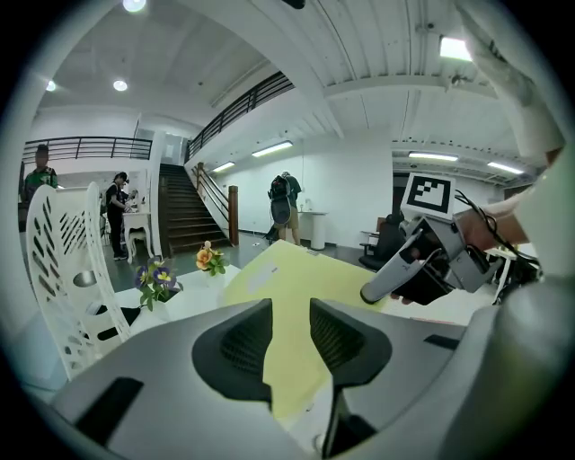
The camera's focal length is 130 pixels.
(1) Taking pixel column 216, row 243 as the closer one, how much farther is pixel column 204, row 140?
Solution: 1.00 m
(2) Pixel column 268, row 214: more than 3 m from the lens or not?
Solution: Yes
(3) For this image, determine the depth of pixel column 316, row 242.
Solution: 2.69 m
